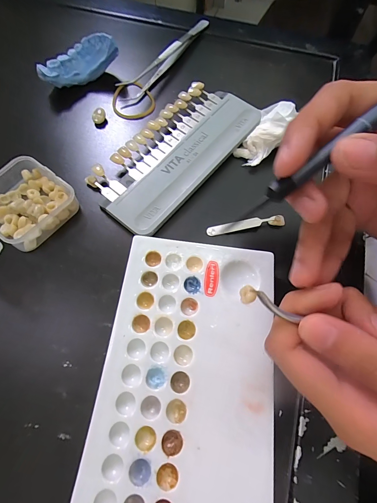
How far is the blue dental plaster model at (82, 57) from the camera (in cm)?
23.5
